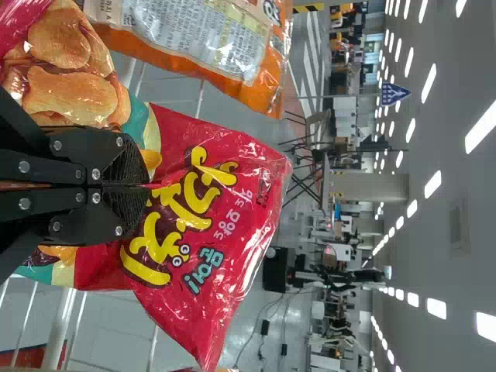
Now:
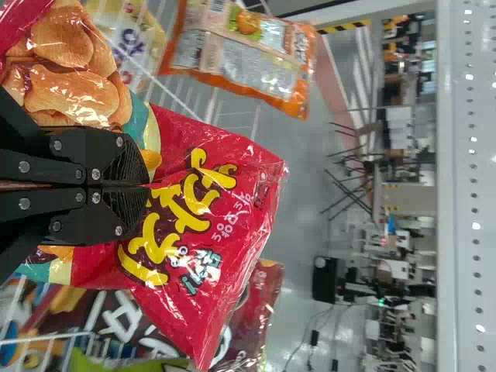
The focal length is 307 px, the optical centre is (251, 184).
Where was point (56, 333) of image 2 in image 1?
out of view
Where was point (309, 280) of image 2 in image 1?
[260, 272]
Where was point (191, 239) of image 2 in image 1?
moved
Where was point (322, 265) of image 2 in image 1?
[273, 255]
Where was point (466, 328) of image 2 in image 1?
out of view
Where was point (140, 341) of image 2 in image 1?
out of view
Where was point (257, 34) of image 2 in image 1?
out of view
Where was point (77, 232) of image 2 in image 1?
on the gripper
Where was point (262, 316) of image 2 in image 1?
out of view
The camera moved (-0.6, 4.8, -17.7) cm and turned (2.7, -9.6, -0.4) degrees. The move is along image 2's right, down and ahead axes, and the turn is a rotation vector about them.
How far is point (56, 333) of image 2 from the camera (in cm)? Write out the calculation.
In image 1: out of view, so can't triangulate
Depth ~ 28.7 cm
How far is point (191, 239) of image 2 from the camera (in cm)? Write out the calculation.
In image 1: it moved, so can't triangulate
Depth ~ 17.6 cm
